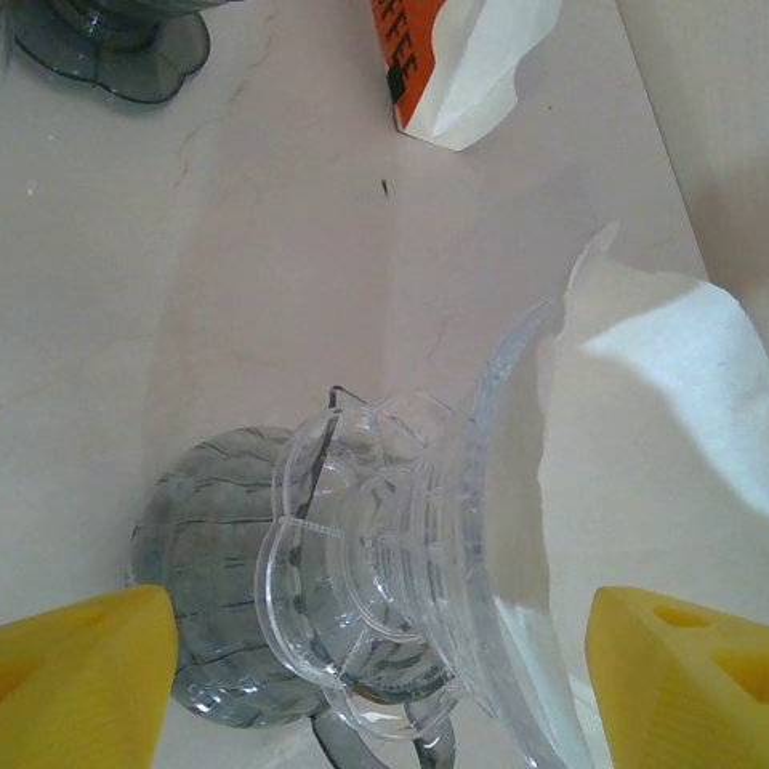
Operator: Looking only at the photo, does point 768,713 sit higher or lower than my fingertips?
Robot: lower
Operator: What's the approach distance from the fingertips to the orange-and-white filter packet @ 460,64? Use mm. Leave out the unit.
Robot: 329
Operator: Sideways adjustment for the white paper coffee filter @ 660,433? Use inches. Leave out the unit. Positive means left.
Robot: -2.2
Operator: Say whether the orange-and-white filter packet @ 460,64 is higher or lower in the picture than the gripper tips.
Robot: higher
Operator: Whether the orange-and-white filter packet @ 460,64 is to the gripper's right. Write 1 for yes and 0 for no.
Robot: 1
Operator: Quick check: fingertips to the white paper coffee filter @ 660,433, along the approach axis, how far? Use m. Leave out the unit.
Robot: 0.042
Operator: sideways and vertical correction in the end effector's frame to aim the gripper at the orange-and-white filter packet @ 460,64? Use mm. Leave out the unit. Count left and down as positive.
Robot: -46, -81
